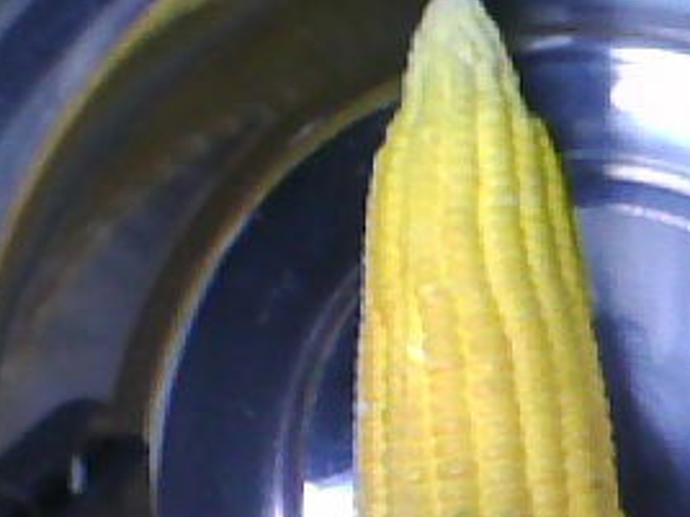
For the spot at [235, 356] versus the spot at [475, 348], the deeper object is the spot at [235, 356].
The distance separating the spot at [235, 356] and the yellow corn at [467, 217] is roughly 6.8 cm.
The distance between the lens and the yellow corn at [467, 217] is 23.2 cm.
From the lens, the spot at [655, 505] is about 26.7 cm away.
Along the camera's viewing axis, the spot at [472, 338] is 22.3 cm out.
